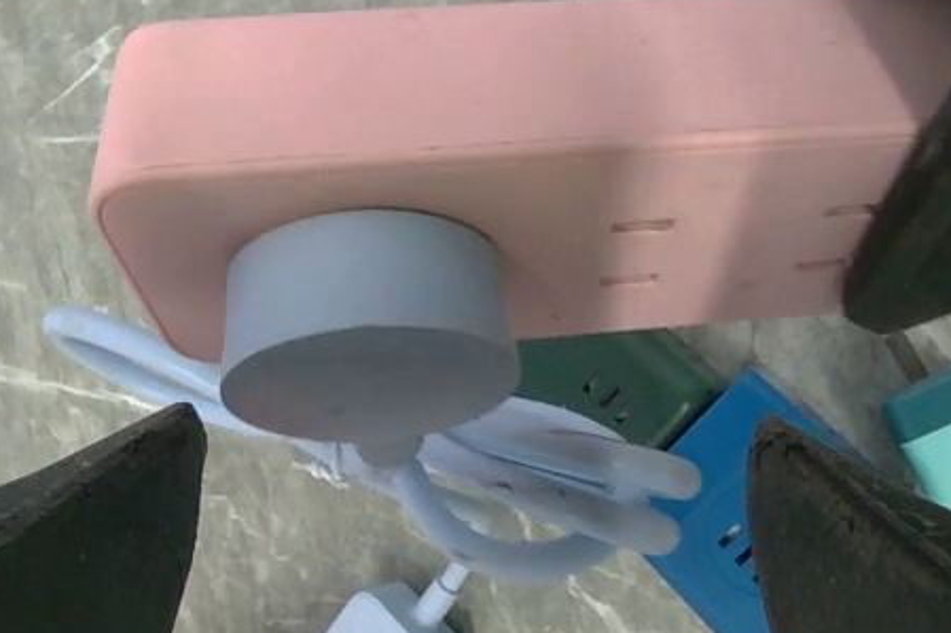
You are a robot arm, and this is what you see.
Would a depth camera at this viewpoint give the pink socket strip a greater depth reading than the teal plug? -> no
Between the pink socket strip and the teal plug, which would max() with key set to pixel x return, the pink socket strip or the teal plug? -> the teal plug
Looking from the camera, on which side of the teal plug would you fail to find the pink socket strip, left or right? -> right
If the teal plug is ranked as less distant from the camera than the pink socket strip, is that ranking correct or wrong? -> wrong
